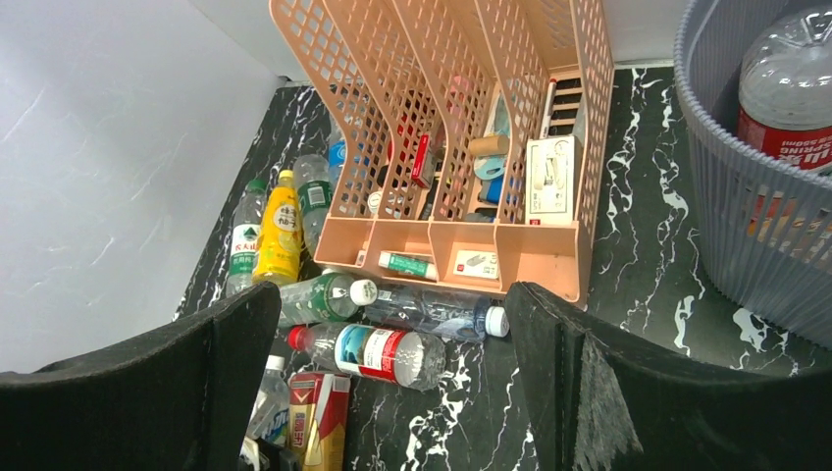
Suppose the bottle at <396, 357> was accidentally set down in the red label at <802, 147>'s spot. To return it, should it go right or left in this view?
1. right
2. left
2

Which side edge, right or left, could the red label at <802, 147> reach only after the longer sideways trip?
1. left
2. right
1

